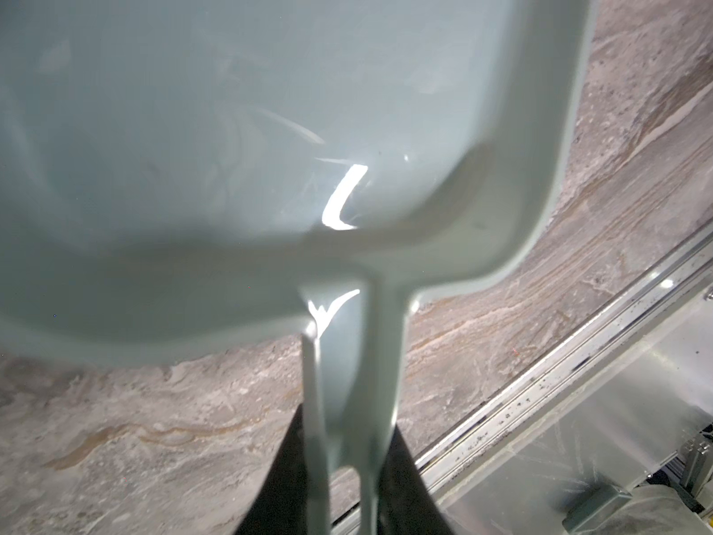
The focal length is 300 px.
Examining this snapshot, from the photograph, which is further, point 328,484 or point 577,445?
point 577,445

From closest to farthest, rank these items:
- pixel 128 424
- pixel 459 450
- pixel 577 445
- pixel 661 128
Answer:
pixel 128 424
pixel 661 128
pixel 459 450
pixel 577 445

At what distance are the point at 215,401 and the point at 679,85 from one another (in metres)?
0.223

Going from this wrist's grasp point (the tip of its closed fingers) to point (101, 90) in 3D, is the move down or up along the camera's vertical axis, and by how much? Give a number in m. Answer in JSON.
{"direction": "up", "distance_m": 0.076}

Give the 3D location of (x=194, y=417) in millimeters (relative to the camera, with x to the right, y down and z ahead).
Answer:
(-65, 55, 120)

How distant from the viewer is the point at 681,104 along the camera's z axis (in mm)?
130

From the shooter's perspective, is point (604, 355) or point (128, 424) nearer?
point (128, 424)

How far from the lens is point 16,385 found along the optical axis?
0.292ft

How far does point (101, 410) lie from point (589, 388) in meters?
0.305

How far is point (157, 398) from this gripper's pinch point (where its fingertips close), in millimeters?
70

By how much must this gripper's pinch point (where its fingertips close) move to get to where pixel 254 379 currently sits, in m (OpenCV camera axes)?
(-0.037, -0.004, 0.024)

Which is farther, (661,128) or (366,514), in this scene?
(661,128)

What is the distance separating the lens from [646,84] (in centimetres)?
11.7

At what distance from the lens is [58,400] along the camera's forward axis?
3.77 inches

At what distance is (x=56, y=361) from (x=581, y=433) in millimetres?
377

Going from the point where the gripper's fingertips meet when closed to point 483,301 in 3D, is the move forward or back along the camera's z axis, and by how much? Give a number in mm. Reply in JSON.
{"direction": "forward", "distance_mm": 52}

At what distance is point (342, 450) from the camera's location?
79 millimetres

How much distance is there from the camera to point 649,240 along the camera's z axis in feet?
0.577

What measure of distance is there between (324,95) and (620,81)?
12.4cm

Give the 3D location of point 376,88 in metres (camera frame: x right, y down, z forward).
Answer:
(0.004, -0.034, 0.059)

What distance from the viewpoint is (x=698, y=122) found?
140 mm

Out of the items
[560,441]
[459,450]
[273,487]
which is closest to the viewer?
[273,487]

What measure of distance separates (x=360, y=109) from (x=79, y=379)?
116 mm

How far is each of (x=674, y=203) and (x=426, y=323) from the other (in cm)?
15.1

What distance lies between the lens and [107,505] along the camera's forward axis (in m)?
0.128

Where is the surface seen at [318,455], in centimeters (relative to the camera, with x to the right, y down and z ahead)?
(-0.8, 3.8, 6.7)

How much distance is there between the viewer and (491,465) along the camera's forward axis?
0.249 m
